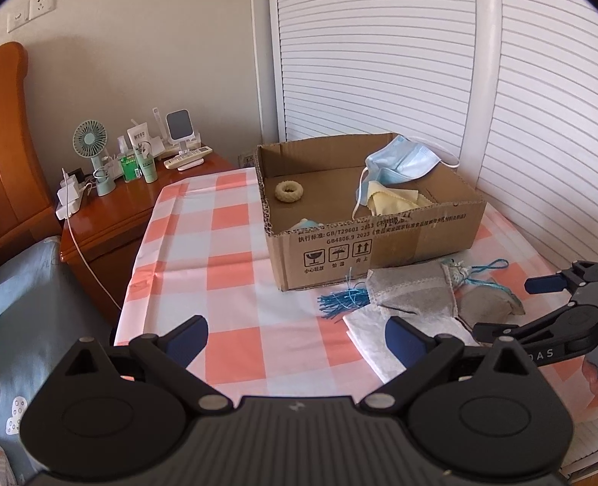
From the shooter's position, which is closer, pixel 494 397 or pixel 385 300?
pixel 494 397

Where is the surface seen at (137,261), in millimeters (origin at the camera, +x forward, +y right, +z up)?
(348, -223, -24)

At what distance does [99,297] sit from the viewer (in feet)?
1.82

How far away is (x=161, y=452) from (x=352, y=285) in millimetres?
273

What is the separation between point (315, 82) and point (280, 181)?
1.748 feet

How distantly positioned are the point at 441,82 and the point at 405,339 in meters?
0.58

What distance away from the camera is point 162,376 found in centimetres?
6.7

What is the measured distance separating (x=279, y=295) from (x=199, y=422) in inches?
9.60

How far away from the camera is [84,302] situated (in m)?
0.51

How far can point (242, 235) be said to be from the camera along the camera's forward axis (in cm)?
37.5

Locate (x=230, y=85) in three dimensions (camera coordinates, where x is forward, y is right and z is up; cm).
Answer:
(89.8, -24.6, 57.2)

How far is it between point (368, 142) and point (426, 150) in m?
0.12

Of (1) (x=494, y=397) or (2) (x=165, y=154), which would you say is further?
(2) (x=165, y=154)

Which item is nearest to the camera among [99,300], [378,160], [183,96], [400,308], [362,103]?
[400,308]

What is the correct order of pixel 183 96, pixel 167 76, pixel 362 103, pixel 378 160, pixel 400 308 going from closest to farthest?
1. pixel 400 308
2. pixel 378 160
3. pixel 362 103
4. pixel 167 76
5. pixel 183 96

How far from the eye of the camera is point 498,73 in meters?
0.33

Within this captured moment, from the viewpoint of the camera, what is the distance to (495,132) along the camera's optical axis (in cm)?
39.5

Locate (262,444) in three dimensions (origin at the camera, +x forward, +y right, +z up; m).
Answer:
(0.045, -0.007, -0.039)

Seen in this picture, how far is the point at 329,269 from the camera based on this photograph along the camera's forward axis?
0.934ft

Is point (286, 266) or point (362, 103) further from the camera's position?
point (362, 103)

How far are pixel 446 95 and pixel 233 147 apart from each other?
31.62 inches

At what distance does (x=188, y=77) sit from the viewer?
79.4 cm

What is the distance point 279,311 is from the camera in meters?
0.28
